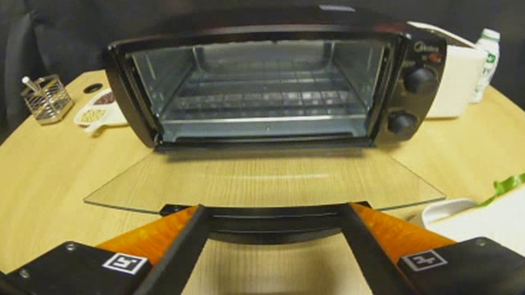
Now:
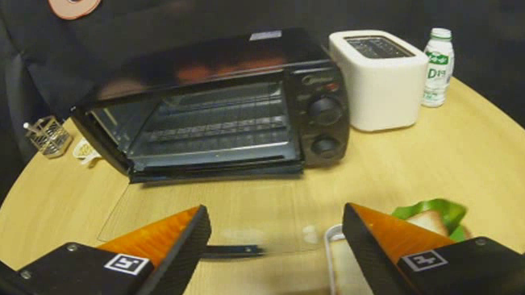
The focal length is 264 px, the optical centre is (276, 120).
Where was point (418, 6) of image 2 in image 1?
[454, 10]
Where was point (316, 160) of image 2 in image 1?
[388, 139]
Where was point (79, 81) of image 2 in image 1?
[86, 45]
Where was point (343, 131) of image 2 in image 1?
[423, 109]
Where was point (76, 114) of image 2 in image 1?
[112, 57]
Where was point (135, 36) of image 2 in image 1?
[165, 3]
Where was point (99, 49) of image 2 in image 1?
[120, 13]
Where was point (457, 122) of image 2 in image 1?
[495, 121]
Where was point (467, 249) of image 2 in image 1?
on the gripper
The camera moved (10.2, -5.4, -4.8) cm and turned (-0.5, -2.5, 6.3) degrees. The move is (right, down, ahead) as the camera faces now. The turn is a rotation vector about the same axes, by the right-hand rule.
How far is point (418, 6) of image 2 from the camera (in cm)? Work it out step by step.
Match in image 1: (454, 10)
Lens distortion: too large to triangulate
Depth ≈ 61.6 cm
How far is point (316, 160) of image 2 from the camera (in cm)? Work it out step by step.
Match in image 1: (388, 139)
Lens distortion: too large to triangulate
Depth ≈ 36.4 cm
